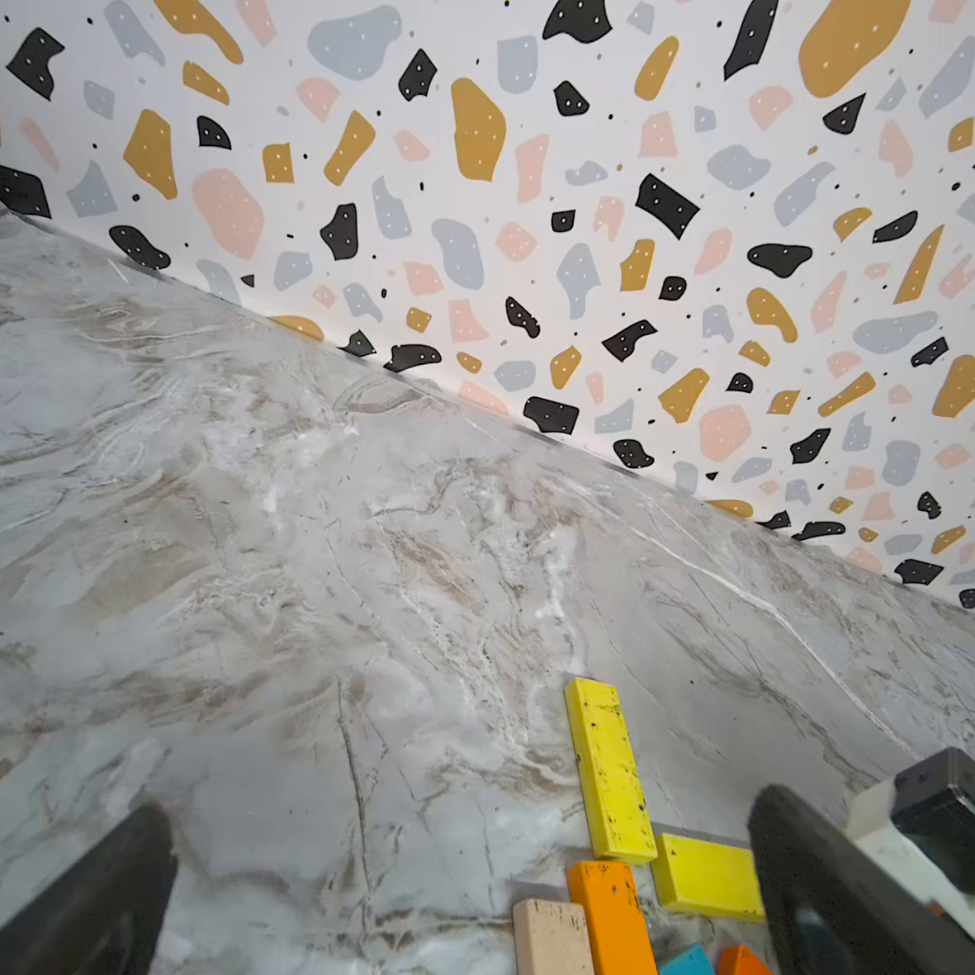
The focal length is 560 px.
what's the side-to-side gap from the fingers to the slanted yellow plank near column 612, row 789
It comes to 90 mm right.
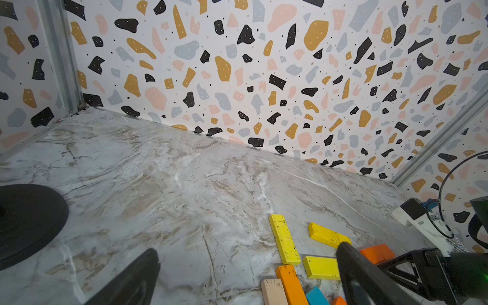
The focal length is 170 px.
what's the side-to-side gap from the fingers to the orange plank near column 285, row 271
It comes to 70 mm right.
